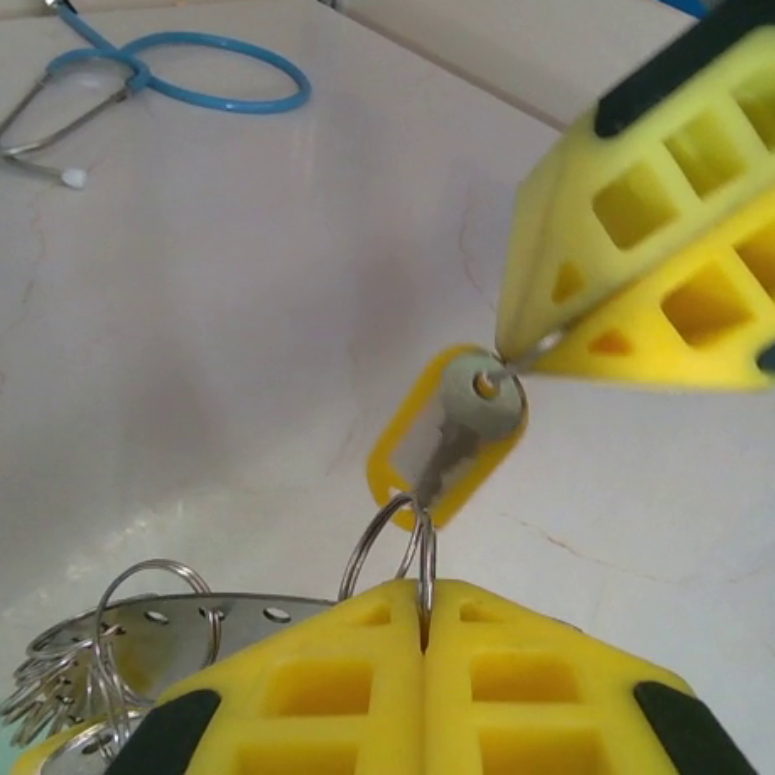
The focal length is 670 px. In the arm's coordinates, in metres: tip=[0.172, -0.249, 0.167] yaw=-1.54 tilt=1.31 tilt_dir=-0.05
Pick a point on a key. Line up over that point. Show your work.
Key: pixel (470, 417)
Where the gripper would land: below the image
Offset right in the image ≈ 0.005 m
Offset up in the image ≈ 0.029 m
Image right, in the arm's axes = (cos(yaw), sin(yaw)) = (cos(-1.54), sin(-1.54)) = (0.031, -1.000)
Image up, in the arm's axes = (-sin(yaw), cos(yaw)) = (1.000, 0.031)
Move = offset right × image right + offset up × image up = 0.005 × (0.031, -1.000) + 0.029 × (1.000, 0.031) = (0.029, -0.004) m
Target = tip + move = (0.172, -0.249) + (0.029, -0.004) = (0.201, -0.253) m
Distance to move = √(0.029² + (-0.004)²) = 0.029 m
Lined up to begin with (within 0.02 m)? 0.029 ≥ 0.02, so no
